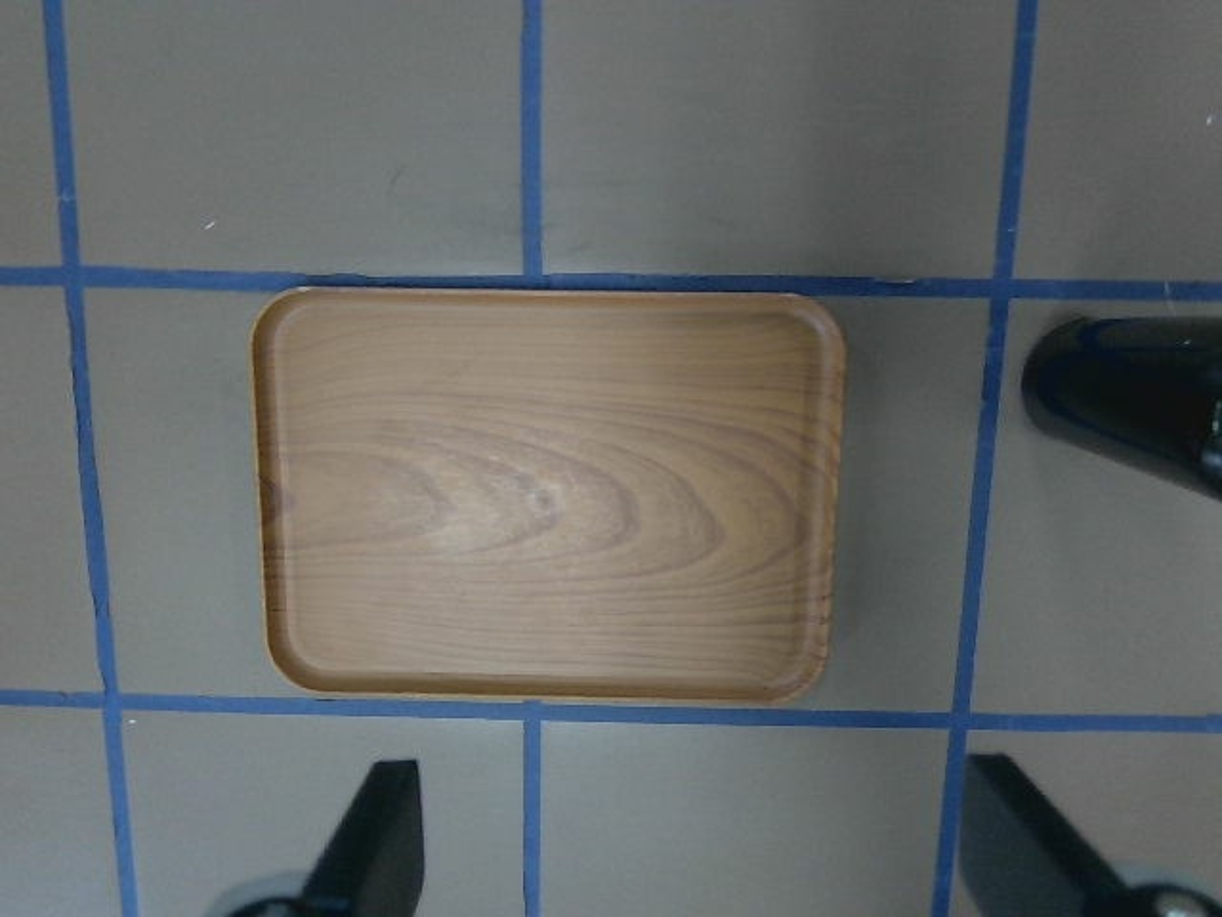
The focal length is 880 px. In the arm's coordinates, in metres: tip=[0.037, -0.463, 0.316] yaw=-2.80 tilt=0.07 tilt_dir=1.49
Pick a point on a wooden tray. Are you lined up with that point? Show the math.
Wooden tray: at (531, 495)
Spot straight below the gripper: (656, 467)
Gap right in the image ~ -0.068 m
Gap up in the image ~ -0.014 m
Image right, in the arm's axes = (cos(yaw), sin(yaw)) = (cos(-2.80), sin(-2.80)) = (-0.942, -0.335)
Image up, in the arm's axes = (-sin(yaw), cos(yaw)) = (0.335, -0.942)
Move = gap right * image right + gap up * image up = -0.068 * (-0.942, -0.335) + (-0.014) * (0.335, -0.942) = (0.059, 0.036) m
Target = tip + move = (0.037, -0.463) + (0.059, 0.036) = (0.096, -0.427) m
Distance to move = sqrt(0.059**2 + 0.036**2) = 0.069 m
Lined up (within 0.02 m)? 0.069 >= 0.02, so no
